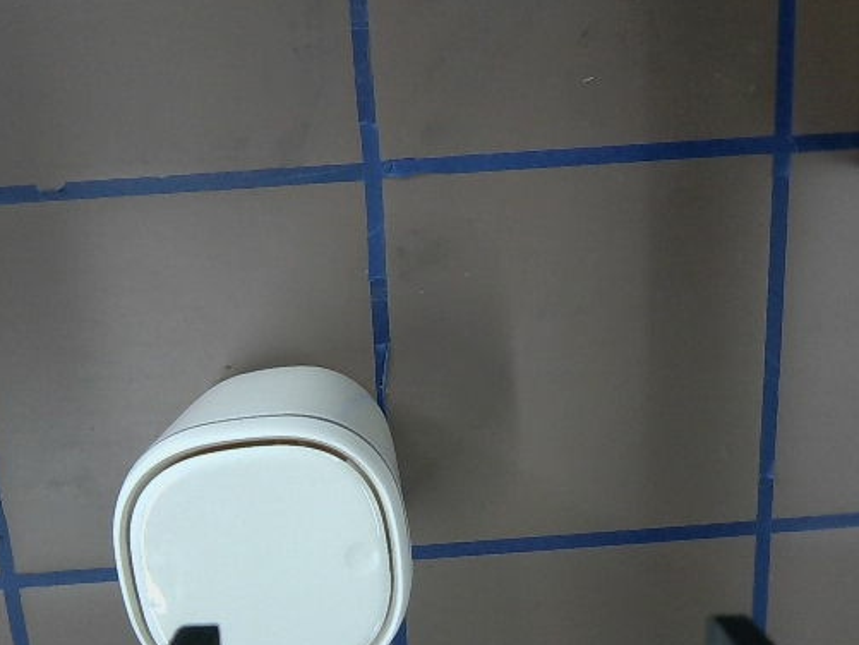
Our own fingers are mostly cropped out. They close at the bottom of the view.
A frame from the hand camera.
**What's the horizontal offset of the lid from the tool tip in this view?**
Left 0.07 m

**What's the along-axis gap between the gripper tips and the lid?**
0.18 m

